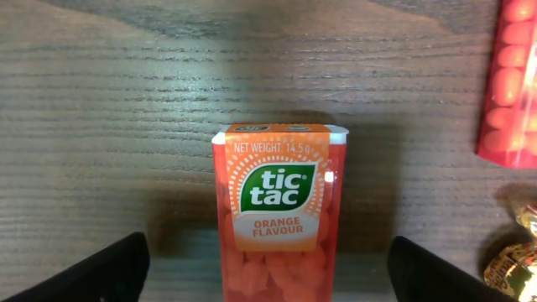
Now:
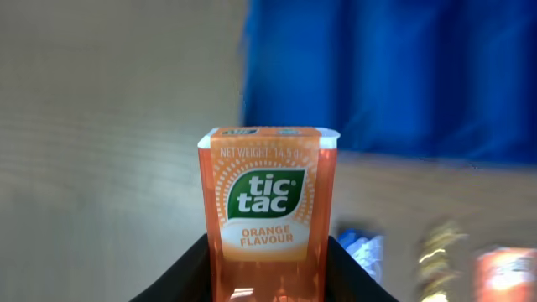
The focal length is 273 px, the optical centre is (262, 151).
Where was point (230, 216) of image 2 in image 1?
moved
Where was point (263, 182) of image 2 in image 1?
moved
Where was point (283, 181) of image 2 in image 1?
moved
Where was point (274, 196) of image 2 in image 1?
moved
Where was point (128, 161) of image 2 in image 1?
out of view
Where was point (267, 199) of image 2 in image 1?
moved
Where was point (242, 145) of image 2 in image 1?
moved
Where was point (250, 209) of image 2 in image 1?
moved
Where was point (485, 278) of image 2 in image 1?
out of view
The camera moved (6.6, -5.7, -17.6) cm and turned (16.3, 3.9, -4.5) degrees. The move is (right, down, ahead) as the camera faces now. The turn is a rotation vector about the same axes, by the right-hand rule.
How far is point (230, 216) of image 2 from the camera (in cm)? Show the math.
In image 1: it moved, so can't triangulate
Depth by eye ≈ 7.0 cm
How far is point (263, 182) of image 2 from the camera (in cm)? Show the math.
In image 1: it moved, so can't triangulate
Depth by eye ≈ 6.8 cm
